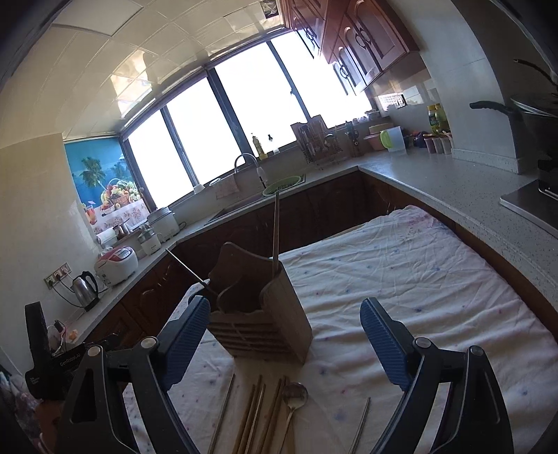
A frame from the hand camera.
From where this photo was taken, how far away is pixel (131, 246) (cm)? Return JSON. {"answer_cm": 162}
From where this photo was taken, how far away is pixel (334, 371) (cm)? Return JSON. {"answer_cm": 24}
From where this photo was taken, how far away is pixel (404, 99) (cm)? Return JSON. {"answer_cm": 109}
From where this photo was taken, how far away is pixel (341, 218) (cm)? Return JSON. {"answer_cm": 136}
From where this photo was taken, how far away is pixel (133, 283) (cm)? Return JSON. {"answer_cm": 105}
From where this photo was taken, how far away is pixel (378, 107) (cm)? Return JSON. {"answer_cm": 159}
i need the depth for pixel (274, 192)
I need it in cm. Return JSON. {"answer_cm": 152}
